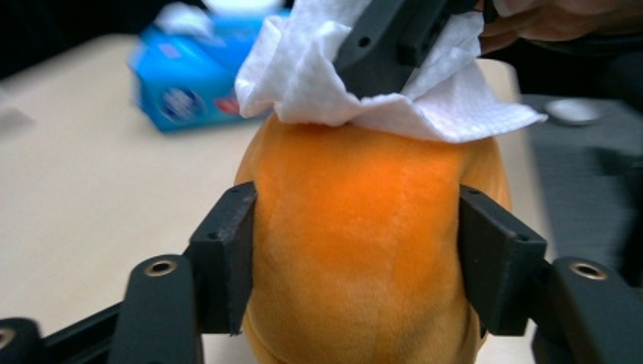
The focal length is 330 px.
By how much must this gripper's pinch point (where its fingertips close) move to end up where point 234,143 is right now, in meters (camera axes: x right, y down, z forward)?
(-0.088, -0.042, 0.182)

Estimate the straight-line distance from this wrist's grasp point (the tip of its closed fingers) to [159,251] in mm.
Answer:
156

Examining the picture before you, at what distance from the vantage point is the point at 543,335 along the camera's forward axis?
6.6 cm

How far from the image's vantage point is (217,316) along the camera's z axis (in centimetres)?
7.2

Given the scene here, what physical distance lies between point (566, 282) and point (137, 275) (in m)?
0.081

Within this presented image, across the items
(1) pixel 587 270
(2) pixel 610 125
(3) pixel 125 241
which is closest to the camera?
(1) pixel 587 270

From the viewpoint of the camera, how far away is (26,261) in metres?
0.214

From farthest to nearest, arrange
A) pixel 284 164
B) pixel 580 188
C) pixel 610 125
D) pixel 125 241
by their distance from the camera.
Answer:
pixel 610 125 → pixel 580 188 → pixel 125 241 → pixel 284 164

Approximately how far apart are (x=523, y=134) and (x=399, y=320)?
0.271 meters

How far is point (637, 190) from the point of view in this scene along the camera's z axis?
1.079 metres

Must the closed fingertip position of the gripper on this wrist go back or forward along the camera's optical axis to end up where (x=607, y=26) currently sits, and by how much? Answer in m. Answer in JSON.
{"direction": "forward", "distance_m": 0.061}

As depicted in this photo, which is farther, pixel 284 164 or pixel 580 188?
pixel 580 188

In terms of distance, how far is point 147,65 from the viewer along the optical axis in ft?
0.907

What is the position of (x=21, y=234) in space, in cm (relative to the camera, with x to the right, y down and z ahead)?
(-21.3, 3.7, 23.2)

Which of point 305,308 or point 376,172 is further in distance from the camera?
point 376,172

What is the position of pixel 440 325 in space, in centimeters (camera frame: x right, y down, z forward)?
(2.8, 3.3, 7.7)

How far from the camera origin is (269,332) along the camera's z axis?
80 mm

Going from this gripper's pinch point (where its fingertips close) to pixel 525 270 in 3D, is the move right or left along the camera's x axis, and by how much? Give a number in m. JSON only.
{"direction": "right", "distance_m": 0.034}

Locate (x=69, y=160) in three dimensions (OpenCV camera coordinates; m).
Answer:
(-0.228, -0.020, 0.295)

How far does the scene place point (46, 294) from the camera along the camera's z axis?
0.195 m

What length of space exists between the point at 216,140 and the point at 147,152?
0.202 feet

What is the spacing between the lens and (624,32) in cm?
17.9

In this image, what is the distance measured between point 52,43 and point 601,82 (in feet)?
5.143

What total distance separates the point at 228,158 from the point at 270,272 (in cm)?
21.5

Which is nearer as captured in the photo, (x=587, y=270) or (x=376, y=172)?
(x=587, y=270)

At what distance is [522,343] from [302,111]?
6.10 inches

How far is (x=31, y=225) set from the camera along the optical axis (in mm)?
238
